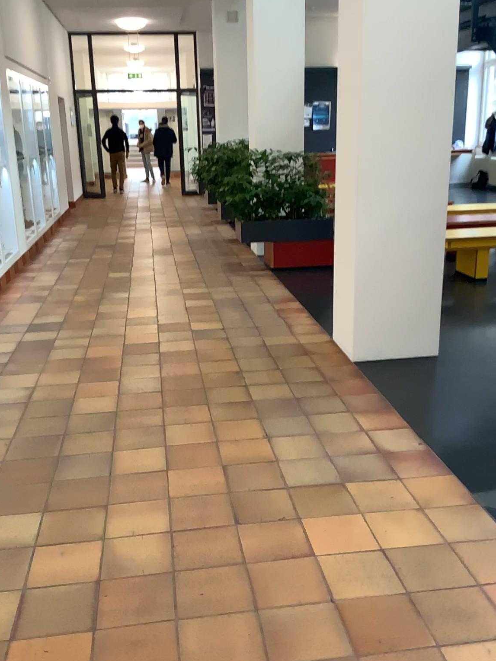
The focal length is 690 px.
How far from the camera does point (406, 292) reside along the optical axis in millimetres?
4442

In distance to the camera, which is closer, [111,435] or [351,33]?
[111,435]

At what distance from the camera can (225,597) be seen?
7.45ft

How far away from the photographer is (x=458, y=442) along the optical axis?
336 centimetres

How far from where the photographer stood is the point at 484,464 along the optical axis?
10.2 feet

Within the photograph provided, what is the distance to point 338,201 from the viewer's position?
4273mm

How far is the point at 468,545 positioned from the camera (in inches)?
99.0

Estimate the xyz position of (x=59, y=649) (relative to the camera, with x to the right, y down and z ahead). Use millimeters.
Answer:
(-561, 950, 2056)

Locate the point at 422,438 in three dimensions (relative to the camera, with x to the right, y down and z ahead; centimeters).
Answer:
(87, 54, 342)

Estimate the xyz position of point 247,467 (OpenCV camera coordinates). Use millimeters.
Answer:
(-2, 622, 3125)

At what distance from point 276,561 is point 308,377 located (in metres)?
1.89

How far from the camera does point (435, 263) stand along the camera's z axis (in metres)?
4.44

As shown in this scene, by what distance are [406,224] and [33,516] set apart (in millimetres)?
2788

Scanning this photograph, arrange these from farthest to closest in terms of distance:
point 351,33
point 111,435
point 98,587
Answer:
1. point 351,33
2. point 111,435
3. point 98,587

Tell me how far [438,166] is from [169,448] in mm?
2420

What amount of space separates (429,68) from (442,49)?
13 centimetres

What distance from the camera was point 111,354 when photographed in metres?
4.69

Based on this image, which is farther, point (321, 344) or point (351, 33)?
point (321, 344)

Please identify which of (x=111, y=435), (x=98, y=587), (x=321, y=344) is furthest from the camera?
(x=321, y=344)

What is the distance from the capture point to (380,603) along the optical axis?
2.21 metres

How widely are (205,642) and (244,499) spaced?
0.83 meters

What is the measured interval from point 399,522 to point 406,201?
2.25 metres
